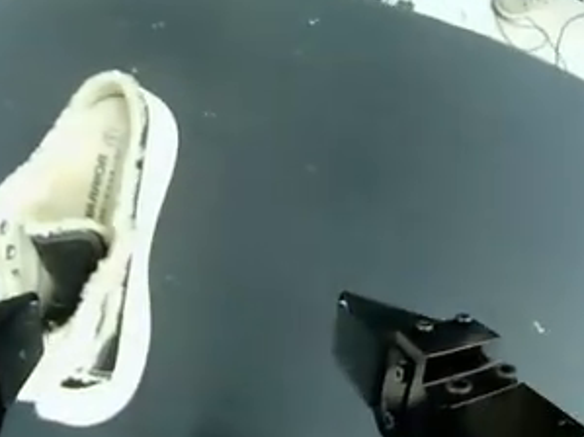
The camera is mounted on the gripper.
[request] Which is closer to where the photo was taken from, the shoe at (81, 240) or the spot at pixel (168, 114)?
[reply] The shoe at (81, 240) sits closer.
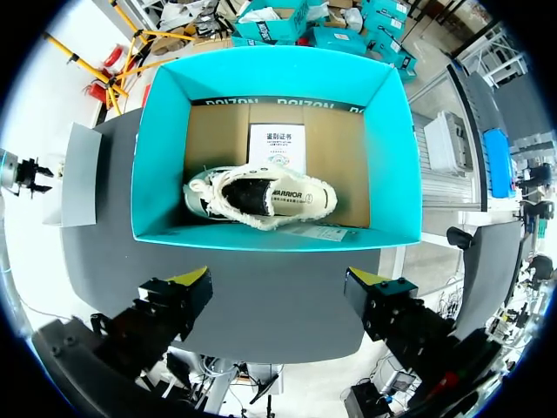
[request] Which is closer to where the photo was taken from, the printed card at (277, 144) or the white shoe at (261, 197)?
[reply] The white shoe sits closer.
